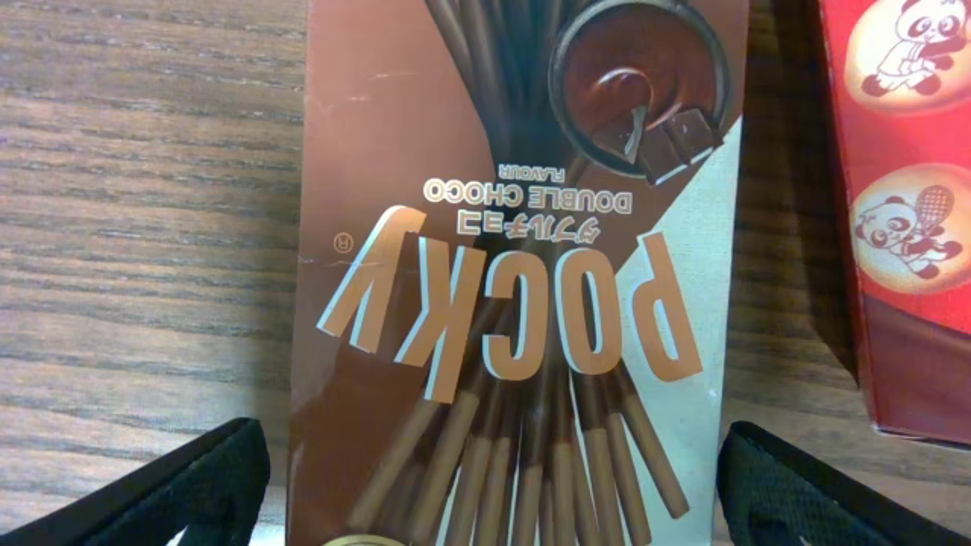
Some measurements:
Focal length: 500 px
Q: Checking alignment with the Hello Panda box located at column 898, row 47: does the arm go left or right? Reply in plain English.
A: With the gripper as reference, the Hello Panda box located at column 898, row 47 sits to the right.
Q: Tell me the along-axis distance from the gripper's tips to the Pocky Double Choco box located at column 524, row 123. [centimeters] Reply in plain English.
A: Measured along the approach axis, the fingertips are short of the Pocky Double Choco box located at column 524, row 123 by 1.5 cm.
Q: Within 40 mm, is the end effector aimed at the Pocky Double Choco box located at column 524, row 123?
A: No
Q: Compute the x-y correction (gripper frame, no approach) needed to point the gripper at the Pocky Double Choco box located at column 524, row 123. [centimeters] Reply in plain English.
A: The in-plane displacement from the gripper axis to the Pocky Double Choco box located at column 524, row 123 amounts to 0.7 cm to the right and 5.8 cm up.
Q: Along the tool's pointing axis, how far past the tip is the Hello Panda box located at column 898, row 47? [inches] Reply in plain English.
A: Along the gripper's pointing direction, the Hello Panda box located at column 898, row 47 lies ahead of the fingertips by 0.8 in.
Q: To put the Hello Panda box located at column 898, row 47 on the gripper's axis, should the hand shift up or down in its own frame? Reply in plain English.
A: In the gripper's frame, pointing straight at the Hello Panda box located at column 898, row 47 requires the gripper to move up.
